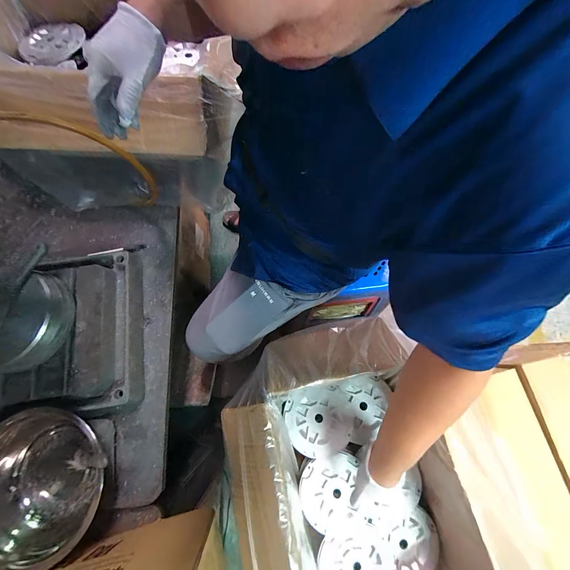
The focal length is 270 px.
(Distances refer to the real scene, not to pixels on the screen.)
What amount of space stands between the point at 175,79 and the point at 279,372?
0.54 metres

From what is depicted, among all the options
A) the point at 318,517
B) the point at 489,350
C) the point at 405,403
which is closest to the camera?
the point at 489,350

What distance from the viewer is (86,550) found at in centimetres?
43.9

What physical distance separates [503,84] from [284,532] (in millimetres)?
515

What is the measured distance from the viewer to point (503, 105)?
124mm

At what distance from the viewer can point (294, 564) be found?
0.37 metres

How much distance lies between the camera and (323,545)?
49.7 centimetres

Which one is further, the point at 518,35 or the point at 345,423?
the point at 345,423

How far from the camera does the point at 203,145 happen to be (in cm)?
52.5

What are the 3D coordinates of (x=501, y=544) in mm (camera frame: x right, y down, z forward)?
(308, 371, 388)

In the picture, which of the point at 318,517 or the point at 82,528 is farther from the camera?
the point at 318,517

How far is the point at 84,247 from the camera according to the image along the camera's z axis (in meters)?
0.60

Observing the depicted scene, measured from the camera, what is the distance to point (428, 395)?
0.35 m

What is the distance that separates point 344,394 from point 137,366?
41.6 cm

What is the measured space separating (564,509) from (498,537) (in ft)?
1.11

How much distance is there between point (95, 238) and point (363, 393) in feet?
2.24

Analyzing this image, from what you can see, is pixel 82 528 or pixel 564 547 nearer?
pixel 82 528

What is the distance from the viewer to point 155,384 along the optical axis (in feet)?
1.76

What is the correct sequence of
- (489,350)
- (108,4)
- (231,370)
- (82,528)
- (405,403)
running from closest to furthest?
(489,350) < (405,403) < (82,528) < (108,4) < (231,370)

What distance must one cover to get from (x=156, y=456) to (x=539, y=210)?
2.092 ft

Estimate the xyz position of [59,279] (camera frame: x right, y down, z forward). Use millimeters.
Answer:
(-410, -9, 495)

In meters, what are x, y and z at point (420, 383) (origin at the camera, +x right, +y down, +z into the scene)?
(0.182, 0.132, 0.366)

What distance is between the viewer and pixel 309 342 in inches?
20.36
